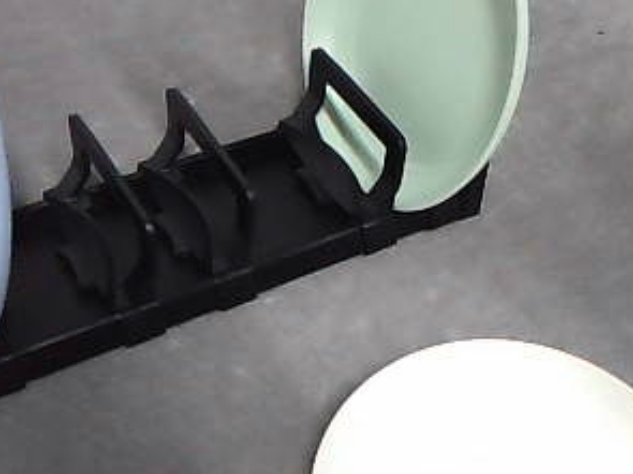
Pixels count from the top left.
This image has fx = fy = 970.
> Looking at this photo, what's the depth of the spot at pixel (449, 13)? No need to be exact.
24 in.
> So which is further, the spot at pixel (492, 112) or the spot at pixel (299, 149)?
The spot at pixel (299, 149).
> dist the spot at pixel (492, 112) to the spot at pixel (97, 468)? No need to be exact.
11 in.
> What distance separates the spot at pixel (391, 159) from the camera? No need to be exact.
23 in.
